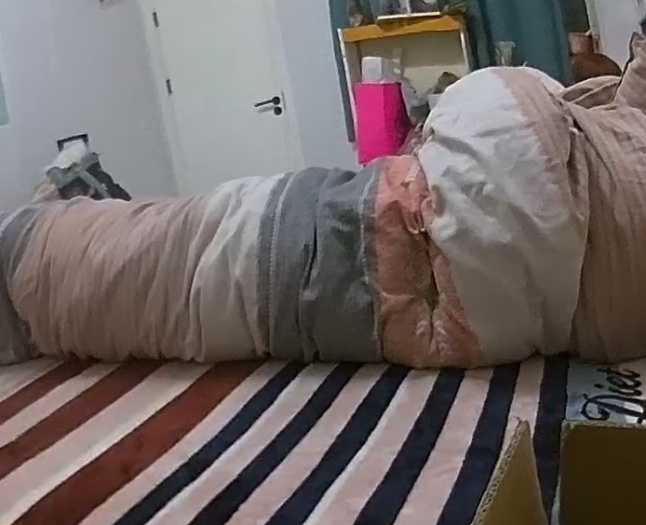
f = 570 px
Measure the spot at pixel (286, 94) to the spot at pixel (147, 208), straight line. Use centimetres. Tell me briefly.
Approximately 262.8 cm.

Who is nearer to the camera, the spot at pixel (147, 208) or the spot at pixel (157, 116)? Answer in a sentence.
The nearer one is the spot at pixel (147, 208).

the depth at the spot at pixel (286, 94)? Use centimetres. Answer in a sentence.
Its depth is about 330.2 cm.

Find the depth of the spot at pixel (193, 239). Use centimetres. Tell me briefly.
Maybe 76.0 cm.

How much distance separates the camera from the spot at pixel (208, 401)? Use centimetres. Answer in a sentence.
I'd say 68.9 cm.

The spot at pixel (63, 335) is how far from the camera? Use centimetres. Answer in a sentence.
The spot at pixel (63, 335) sits about 81.9 cm away.

